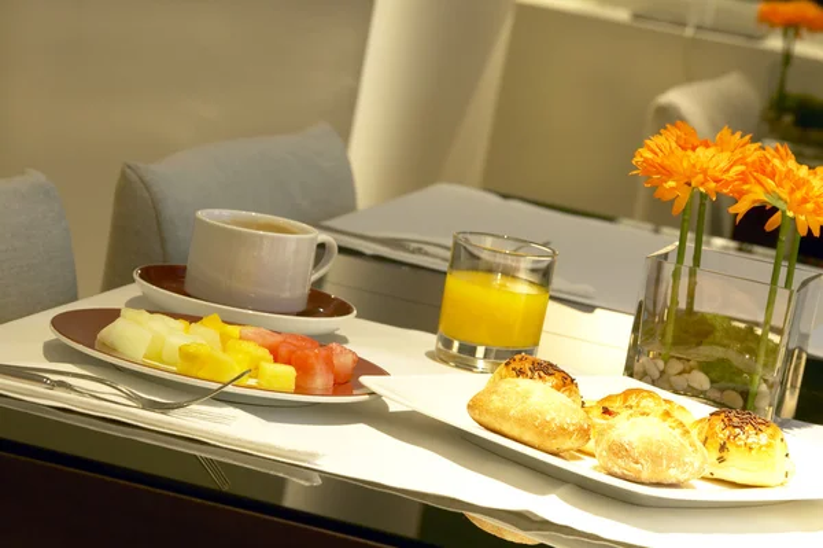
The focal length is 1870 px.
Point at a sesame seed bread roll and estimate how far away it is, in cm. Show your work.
Location: (531, 415)
Opposite edges: (472, 397), (590, 433)
Size in pixels = √((590 − 472)² + (433 − 397)²) = 123 px
Actual size ≈ 7.2 cm
Depth = focal length × actual size / size in pixels = 1870 × 7.2 / 123 = 109.5 cm
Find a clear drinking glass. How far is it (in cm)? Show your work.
Location: (493, 300)
Opposite edges: (467, 368), (517, 238)
Size in pixels = √((517 − 467)² + (368 − 238)²) = 139 px
Actual size ≈ 9.9 cm
Depth = focal length × actual size / size in pixels = 1870 × 9.9 / 139 = 133.2 cm
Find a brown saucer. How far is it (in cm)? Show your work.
Location: (179, 287)
Opposite edges: (135, 274), (351, 312)
Size in pixels = √((351 − 135)² + (312 − 274)²) = 219 px
Actual size ≈ 15.9 cm
Depth = focal length × actual size / size in pixels = 1870 × 15.9 / 219 = 135.8 cm
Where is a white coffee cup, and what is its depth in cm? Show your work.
Location: (254, 260)
Opposite edges: (189, 254), (331, 265)
Size in pixels = √((331 − 189)² + (265 − 254)²) = 142 px
Actual size ≈ 9.9 cm
Depth = focal length × actual size / size in pixels = 1870 × 9.9 / 142 = 130.4 cm
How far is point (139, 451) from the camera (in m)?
1.04
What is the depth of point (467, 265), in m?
1.33
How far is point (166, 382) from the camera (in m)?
1.14
